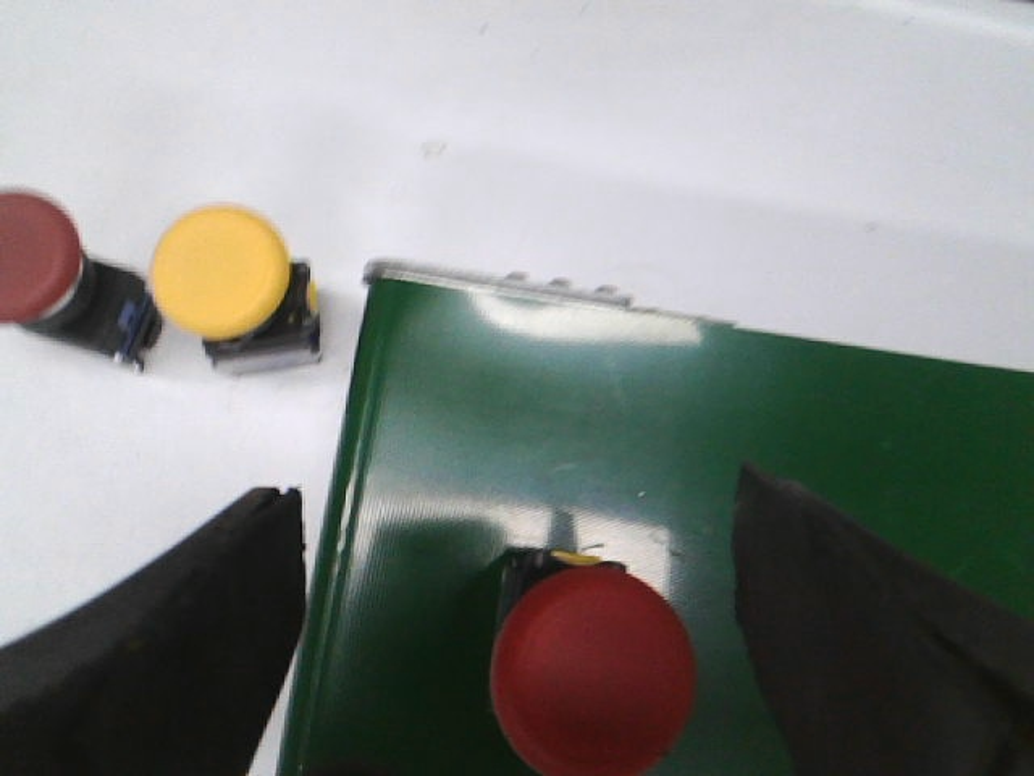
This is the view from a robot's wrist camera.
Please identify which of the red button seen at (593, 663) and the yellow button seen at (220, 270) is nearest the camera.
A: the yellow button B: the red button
B
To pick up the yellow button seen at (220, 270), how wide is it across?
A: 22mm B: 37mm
B
